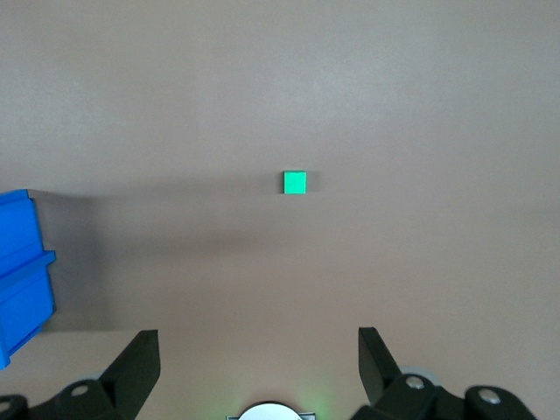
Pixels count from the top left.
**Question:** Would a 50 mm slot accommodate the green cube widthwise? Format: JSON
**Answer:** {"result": true}

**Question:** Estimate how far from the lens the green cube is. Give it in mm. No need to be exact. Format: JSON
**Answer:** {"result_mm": 562}

